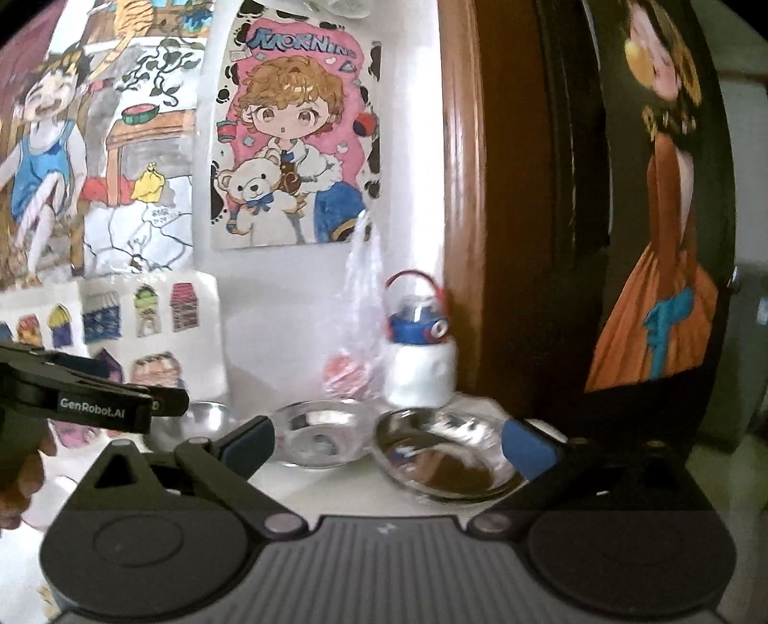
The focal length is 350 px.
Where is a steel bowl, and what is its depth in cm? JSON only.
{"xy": [441, 453], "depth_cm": 38.6}
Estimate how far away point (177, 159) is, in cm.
34.8
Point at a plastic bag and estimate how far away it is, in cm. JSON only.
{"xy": [353, 369], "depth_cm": 49.4}
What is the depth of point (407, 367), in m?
0.487
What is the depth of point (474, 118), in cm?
45.1
